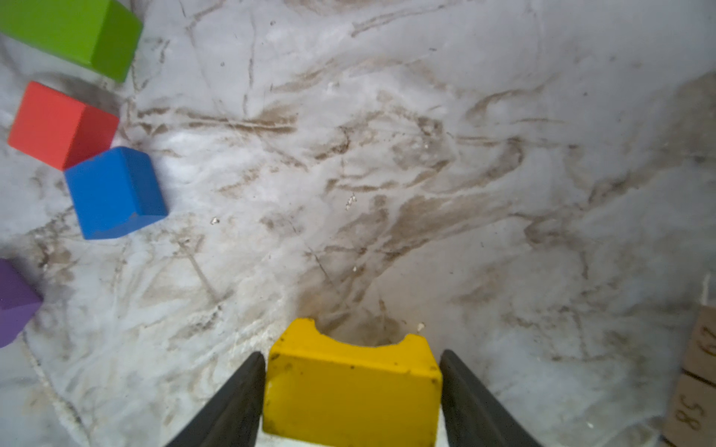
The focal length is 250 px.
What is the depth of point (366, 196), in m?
0.11
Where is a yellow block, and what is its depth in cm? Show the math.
Pixel: (346, 395)
Opposite edges: (267, 374), (439, 400)
Apparent size = √((439 − 267)² + (400 − 374)²) = 174 px
Physical size ≈ 5.6 cm
Distance = focal length × physical size ÷ apparent size = 250 × 5.6 ÷ 174 = 8.0 cm
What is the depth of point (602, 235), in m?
0.10
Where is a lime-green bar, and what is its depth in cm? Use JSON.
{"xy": [88, 31], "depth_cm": 10.9}
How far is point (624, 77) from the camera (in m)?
0.10
